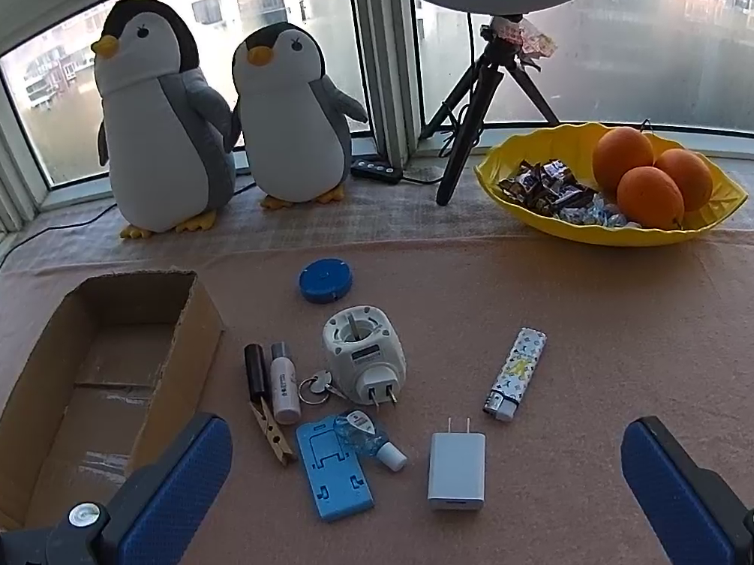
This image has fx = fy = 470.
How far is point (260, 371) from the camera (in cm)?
34.8
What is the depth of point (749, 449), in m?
0.267
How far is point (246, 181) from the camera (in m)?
0.597
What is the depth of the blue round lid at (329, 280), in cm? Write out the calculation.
Real size ≈ 5.1 cm
Endpoints: (298, 280), (352, 280)
Apparent size = 352 − 298 = 54 px
Distance = focal length × real size / apparent size = 470 × 5.1 / 54 = 44.4 cm
